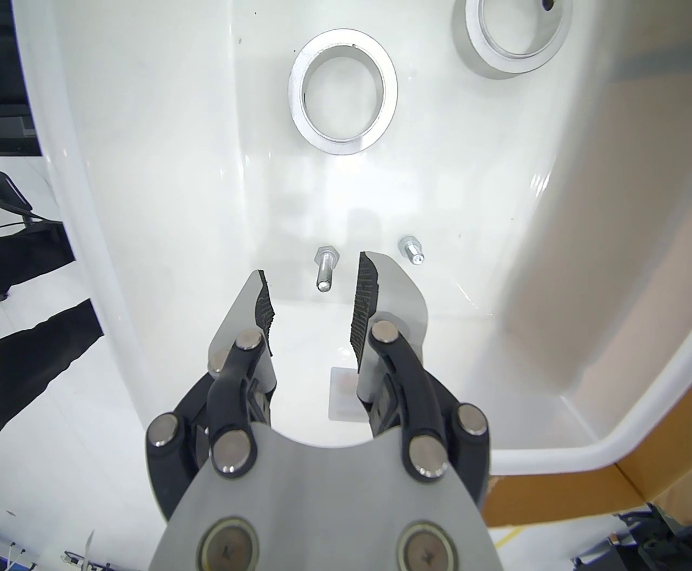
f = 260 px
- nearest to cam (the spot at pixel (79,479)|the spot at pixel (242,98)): spot at pixel (242,98)
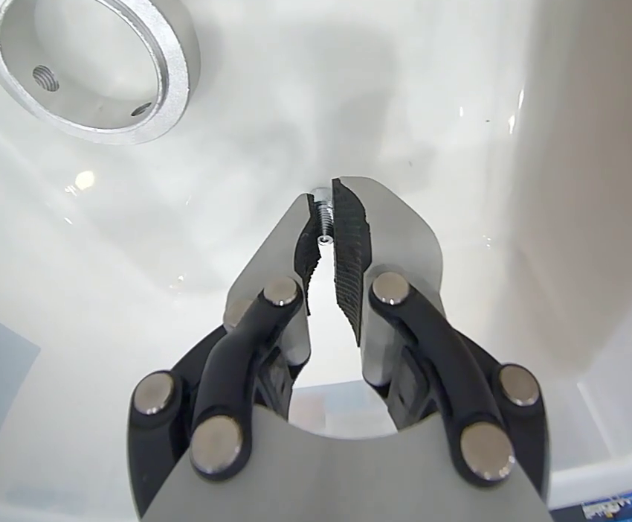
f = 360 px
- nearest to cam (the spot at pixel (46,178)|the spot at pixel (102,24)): spot at pixel (102,24)
